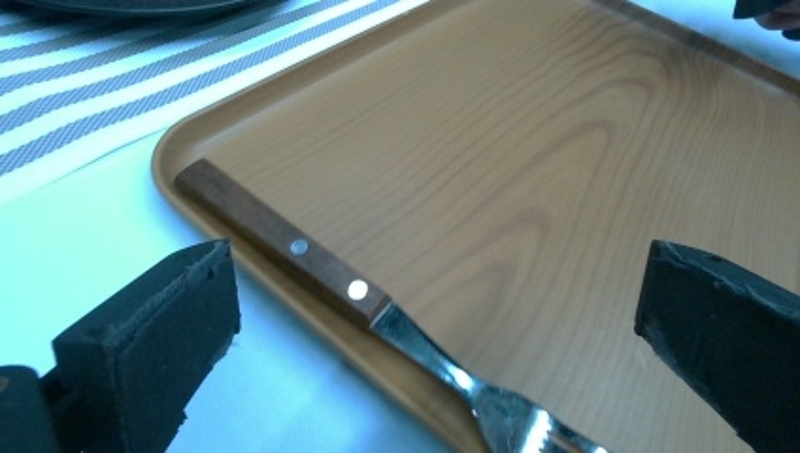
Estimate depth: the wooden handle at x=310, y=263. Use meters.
Around 0.147 m
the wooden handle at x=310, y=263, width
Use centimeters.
Around 1.5 cm
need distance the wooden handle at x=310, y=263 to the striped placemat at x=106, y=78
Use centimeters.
Around 15.5 cm
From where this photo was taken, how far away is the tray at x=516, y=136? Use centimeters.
Around 22.5 cm
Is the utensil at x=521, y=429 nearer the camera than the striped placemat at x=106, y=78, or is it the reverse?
The utensil
